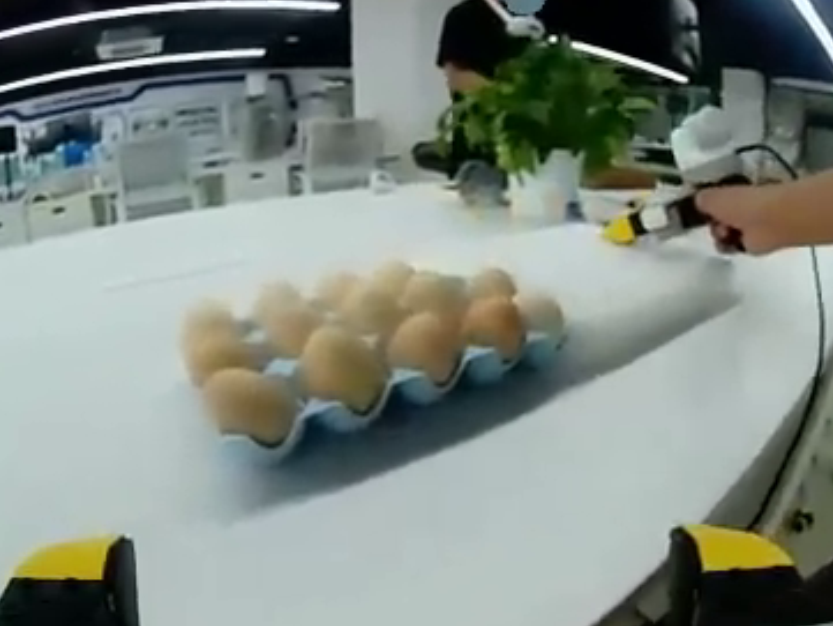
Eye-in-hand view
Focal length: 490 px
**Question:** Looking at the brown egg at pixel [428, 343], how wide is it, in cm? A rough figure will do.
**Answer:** 4

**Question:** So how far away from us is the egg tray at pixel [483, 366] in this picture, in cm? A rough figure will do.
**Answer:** 29

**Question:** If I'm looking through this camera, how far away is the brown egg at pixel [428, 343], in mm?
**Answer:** 264

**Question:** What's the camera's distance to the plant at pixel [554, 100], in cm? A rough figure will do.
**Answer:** 75

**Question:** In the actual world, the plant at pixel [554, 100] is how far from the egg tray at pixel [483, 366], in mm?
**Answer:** 645

